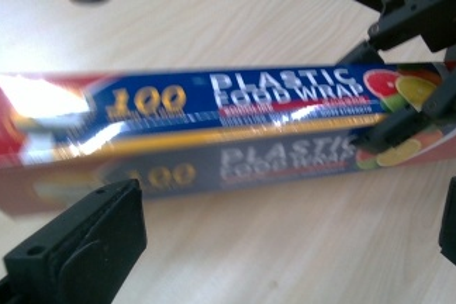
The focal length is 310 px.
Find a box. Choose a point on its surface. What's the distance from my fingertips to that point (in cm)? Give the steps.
Where the fingertips would meet: at (288, 189), depth ~ 11.4 cm
Box: at (221, 130), depth ~ 15.1 cm
Ahead = object depth - fingertip depth = 15.1 - 11.4 = 3.7 cm
Right of the fingertips ~ -2.9 cm
Down from the fingertips ~ -2.7 cm
Straight-line distance = sqrt(ahead**2 + right**2 + down**2) = sqrt(3.7**2 + (-2.9)**2 + (-2.7)**2) = 5.4 cm
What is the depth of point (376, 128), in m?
0.172
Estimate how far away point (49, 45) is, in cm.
31.5
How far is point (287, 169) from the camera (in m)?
0.190
